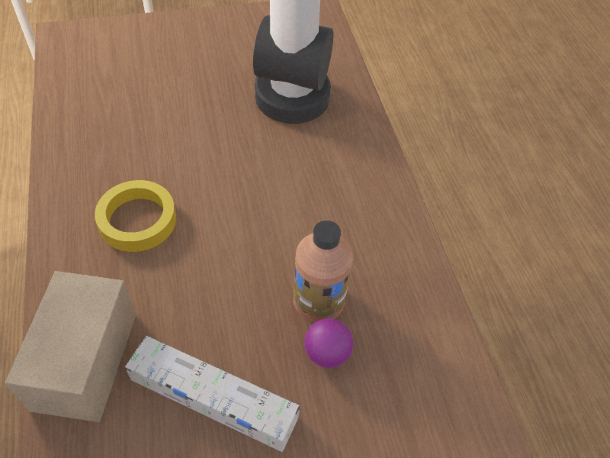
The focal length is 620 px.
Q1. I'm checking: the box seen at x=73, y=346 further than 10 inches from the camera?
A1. yep

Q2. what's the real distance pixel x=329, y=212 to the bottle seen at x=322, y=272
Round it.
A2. about 8 inches

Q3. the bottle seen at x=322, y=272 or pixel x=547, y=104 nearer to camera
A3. the bottle seen at x=322, y=272

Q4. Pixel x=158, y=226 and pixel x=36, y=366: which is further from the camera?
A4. pixel x=158, y=226

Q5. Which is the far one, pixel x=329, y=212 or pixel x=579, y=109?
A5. pixel x=579, y=109

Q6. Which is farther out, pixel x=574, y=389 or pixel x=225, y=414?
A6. pixel x=574, y=389

